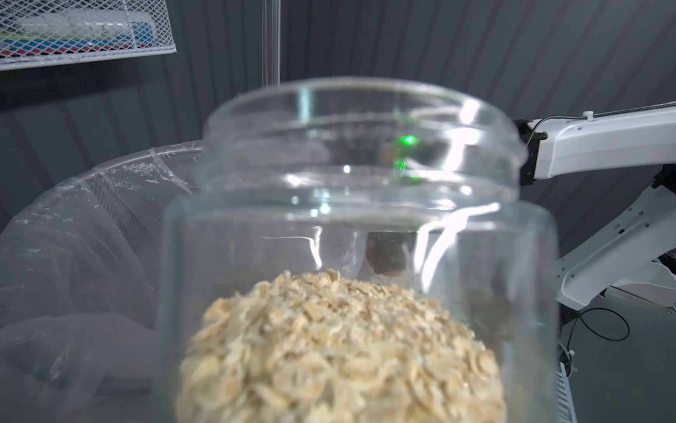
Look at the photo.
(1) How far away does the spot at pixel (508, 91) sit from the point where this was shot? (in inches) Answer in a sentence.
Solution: Along the camera's viewing axis, the spot at pixel (508, 91) is 22.4 in out.
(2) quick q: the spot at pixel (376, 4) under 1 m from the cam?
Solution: yes
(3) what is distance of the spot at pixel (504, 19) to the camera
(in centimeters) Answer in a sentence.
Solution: The depth of the spot at pixel (504, 19) is 51.6 cm.
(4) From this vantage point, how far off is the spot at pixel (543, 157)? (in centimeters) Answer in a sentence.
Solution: Seen from the camera, the spot at pixel (543, 157) lies at a depth of 28.9 cm.
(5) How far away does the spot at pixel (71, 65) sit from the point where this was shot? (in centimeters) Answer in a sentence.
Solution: The depth of the spot at pixel (71, 65) is 37.7 cm.
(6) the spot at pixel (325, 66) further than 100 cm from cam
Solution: no
